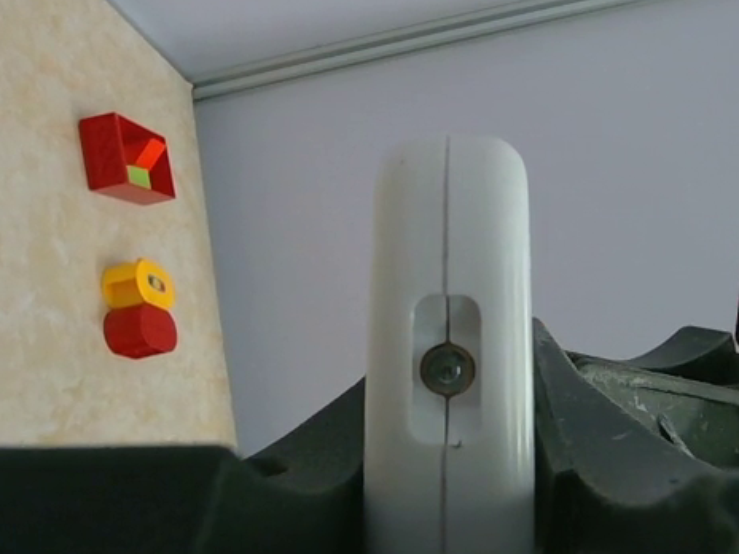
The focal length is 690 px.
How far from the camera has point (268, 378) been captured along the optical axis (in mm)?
882

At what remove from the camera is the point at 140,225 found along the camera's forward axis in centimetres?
70.8

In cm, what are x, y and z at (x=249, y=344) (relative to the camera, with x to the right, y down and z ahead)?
(-14.6, 8.3, 89.5)

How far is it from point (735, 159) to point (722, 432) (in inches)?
29.44

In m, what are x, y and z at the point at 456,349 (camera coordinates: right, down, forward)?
(0.009, 0.007, 0.071)

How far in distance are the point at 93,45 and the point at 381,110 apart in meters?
0.362

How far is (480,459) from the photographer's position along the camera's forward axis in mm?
68

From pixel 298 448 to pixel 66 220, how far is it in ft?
1.816

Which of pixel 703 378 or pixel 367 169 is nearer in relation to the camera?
pixel 703 378

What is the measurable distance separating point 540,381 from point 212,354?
72.8 centimetres

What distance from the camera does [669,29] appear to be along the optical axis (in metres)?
0.860

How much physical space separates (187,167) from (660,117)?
0.595 meters

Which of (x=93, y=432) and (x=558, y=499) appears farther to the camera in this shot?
(x=93, y=432)

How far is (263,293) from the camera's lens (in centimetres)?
90.4

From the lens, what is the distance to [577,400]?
10.2 cm

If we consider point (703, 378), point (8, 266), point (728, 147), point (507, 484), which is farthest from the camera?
point (728, 147)

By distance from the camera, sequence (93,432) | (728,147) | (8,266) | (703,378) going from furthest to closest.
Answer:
(728,147), (93,432), (8,266), (703,378)

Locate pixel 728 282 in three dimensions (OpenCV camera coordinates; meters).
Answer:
(0.438, 0.008, 0.787)

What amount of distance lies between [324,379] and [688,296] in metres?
0.458

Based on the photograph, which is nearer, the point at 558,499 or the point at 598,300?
the point at 558,499

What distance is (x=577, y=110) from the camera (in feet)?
2.840

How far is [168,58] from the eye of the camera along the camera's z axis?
0.894m

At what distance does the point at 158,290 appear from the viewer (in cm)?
64.1
